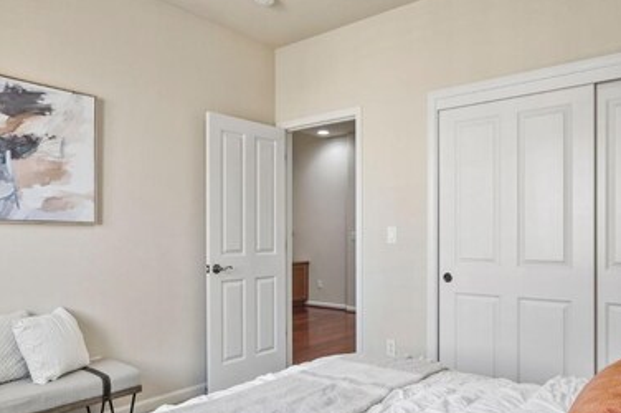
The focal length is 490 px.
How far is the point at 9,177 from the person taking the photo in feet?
9.05

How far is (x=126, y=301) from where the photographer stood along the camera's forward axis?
10.6 ft

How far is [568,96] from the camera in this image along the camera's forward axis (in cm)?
273

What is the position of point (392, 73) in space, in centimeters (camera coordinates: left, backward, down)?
(-60, -352, -95)

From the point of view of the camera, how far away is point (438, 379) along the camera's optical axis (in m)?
1.92

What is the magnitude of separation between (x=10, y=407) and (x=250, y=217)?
6.48 ft

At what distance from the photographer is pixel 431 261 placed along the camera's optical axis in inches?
127

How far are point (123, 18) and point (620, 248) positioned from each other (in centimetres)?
331

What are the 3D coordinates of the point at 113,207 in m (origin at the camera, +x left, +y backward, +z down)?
(1.25, -3.21, 0.01)

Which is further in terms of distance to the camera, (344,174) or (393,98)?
(344,174)

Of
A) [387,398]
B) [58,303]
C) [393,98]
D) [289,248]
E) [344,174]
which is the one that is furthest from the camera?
[344,174]

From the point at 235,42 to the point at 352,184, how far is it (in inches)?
141

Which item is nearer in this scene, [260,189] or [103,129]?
[103,129]

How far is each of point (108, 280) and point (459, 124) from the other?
2.48 m

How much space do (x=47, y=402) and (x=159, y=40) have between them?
2.38 m

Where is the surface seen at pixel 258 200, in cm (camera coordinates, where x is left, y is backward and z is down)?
(40, -389, -4)

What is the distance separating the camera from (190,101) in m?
3.68

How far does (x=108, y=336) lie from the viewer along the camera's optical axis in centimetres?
313

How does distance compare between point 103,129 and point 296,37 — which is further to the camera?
point 296,37

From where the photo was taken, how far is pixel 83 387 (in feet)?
8.32

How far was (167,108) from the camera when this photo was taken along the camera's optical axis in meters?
3.54

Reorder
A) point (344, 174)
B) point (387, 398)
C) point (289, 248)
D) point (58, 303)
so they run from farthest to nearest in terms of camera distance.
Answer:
1. point (344, 174)
2. point (289, 248)
3. point (58, 303)
4. point (387, 398)

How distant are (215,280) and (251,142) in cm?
110
